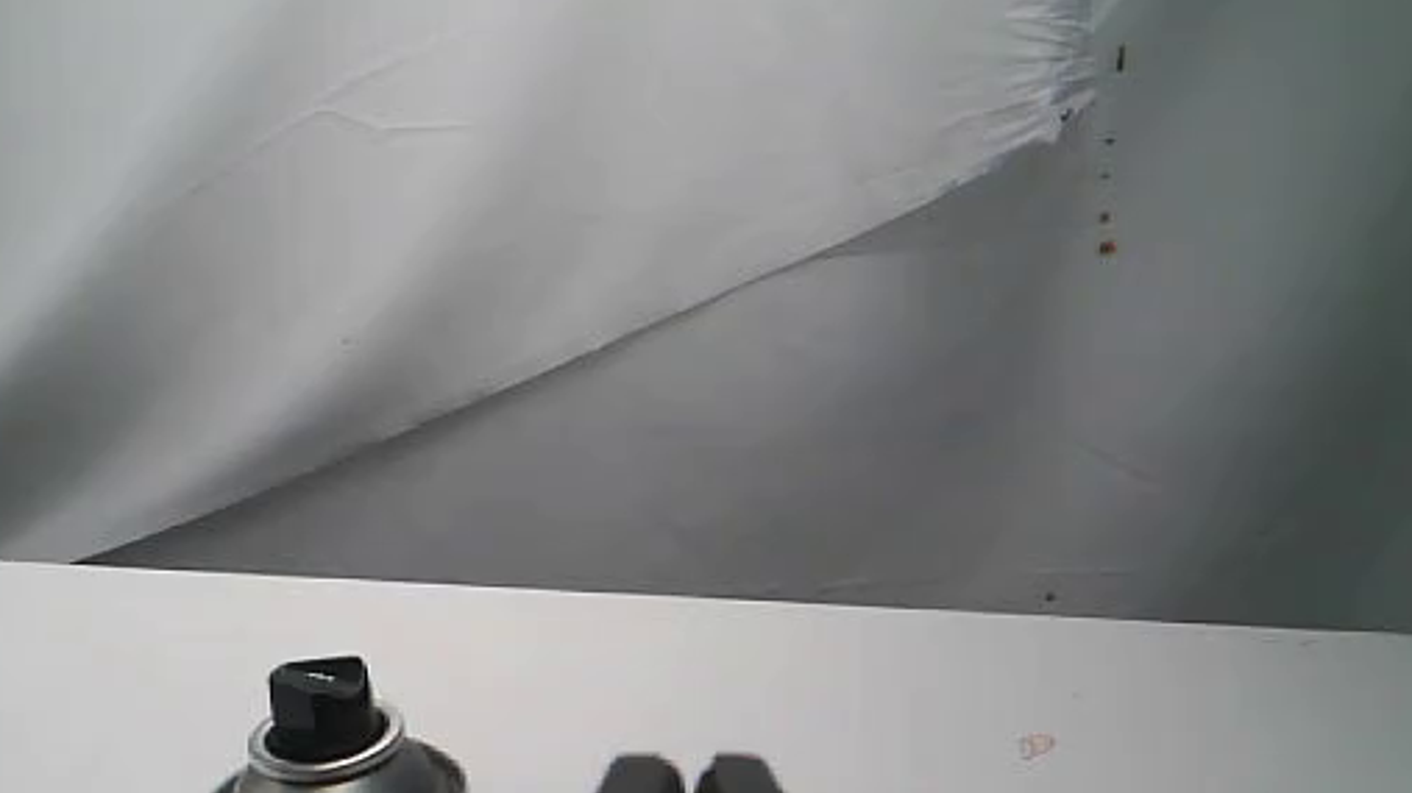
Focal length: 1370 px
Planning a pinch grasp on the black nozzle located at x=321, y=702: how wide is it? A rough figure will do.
approx. 22 mm
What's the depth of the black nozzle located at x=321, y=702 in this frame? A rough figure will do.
approx. 294 mm
